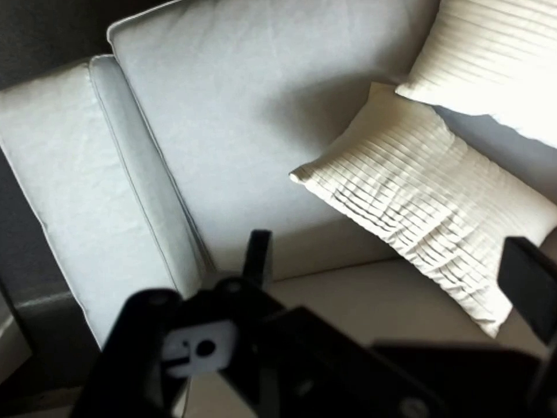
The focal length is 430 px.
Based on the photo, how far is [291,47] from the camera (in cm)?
77.1

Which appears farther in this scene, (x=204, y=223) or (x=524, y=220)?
(x=204, y=223)

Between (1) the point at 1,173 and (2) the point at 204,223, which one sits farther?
(1) the point at 1,173

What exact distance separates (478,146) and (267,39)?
1.446ft

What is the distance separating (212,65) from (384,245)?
493 millimetres

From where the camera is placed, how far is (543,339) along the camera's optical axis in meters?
0.128

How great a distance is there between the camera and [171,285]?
33.54 inches

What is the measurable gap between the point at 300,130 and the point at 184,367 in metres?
0.734

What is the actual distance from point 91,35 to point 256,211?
0.859 meters

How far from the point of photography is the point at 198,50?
2.626 ft

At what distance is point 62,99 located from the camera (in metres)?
0.774

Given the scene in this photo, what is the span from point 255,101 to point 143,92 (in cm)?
22.0

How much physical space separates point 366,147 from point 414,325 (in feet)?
1.010

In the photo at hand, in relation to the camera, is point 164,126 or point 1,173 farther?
point 1,173

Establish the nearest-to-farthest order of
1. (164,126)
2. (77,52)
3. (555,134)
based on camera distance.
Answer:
(555,134) → (164,126) → (77,52)

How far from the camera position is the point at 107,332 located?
3.025 feet

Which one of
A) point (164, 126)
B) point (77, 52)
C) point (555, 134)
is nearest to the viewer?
point (555, 134)

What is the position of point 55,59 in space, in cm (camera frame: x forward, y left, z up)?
(136.1, 69.0, 46.5)

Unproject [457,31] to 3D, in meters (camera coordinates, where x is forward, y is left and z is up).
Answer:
(0.622, -0.267, 0.265)

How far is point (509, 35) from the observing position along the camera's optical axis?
1.958 feet

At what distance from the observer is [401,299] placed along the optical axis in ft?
2.506

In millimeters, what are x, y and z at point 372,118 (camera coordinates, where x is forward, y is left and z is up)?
(705, -157, 151)

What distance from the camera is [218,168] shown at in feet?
2.839
